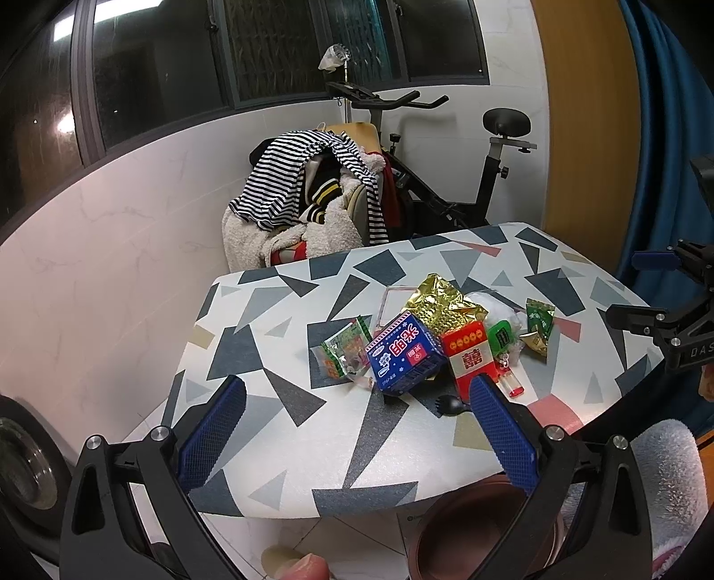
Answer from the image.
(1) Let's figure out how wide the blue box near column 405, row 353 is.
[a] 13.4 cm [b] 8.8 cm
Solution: [b] 8.8 cm
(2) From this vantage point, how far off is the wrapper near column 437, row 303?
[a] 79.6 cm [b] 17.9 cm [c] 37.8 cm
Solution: [c] 37.8 cm
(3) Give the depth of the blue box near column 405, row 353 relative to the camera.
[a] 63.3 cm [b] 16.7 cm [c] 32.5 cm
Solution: [c] 32.5 cm
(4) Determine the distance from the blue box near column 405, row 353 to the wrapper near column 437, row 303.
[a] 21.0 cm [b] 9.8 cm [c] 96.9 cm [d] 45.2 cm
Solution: [b] 9.8 cm
